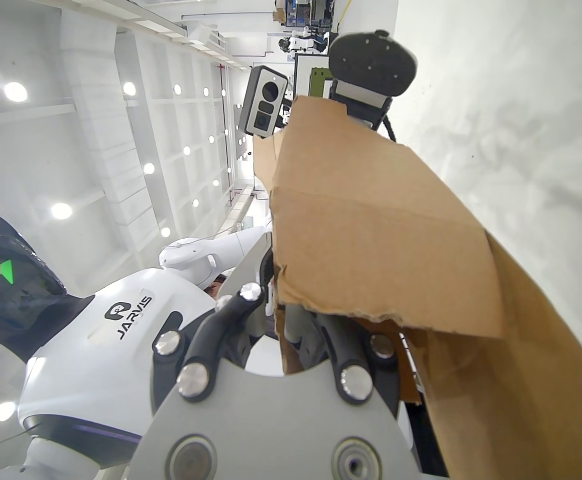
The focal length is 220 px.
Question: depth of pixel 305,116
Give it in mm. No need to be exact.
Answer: 130 mm.

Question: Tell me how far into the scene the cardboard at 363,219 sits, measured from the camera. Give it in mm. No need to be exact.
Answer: 71 mm.

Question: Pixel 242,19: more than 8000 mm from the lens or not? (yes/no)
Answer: No.

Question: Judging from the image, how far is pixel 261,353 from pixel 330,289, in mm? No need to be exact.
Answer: 384 mm.

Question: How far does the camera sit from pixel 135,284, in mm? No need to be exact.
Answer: 367 mm.

